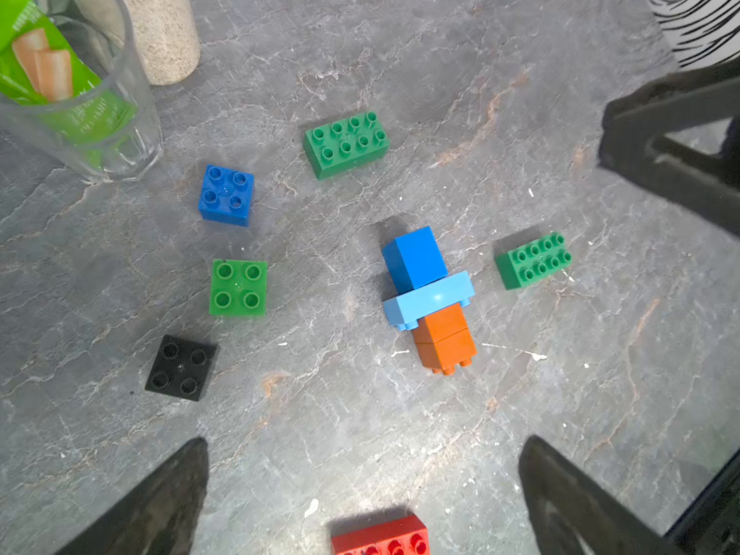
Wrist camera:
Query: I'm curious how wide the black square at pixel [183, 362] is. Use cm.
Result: 3.2 cm
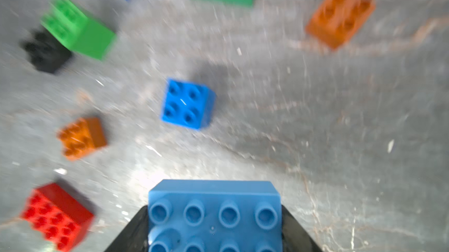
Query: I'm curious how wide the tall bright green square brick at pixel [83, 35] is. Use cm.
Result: 3.3 cm
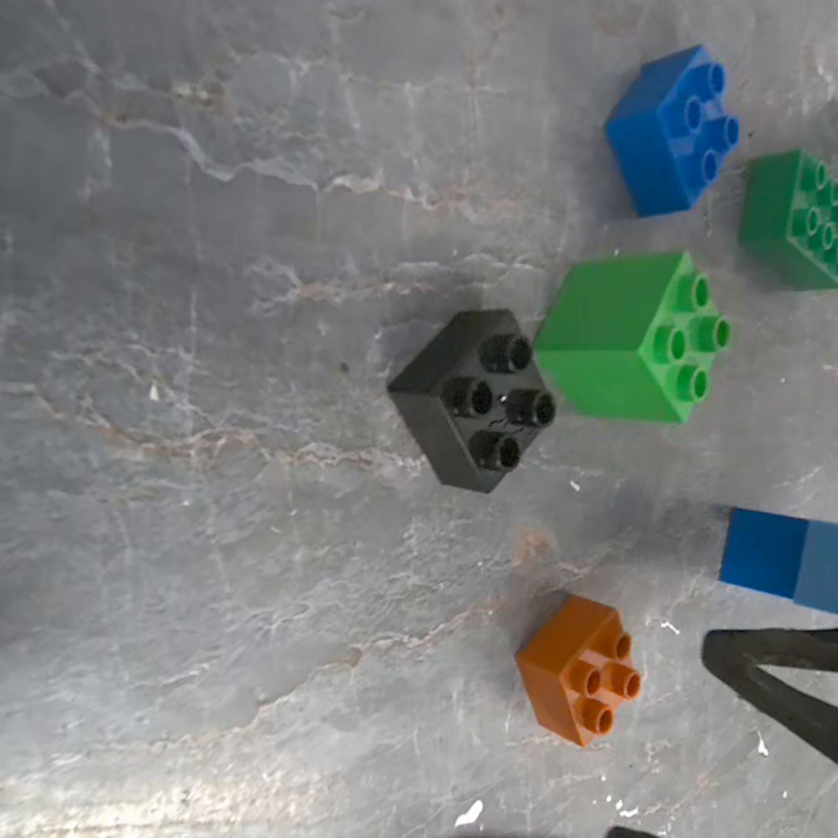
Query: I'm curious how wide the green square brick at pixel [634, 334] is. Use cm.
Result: 5.2 cm
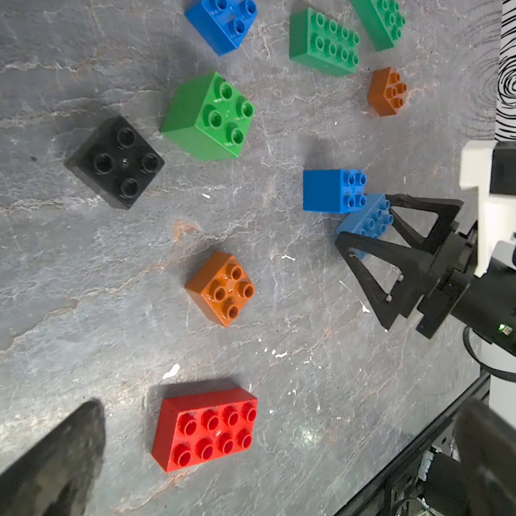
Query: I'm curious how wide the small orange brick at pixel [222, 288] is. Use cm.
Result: 3.6 cm
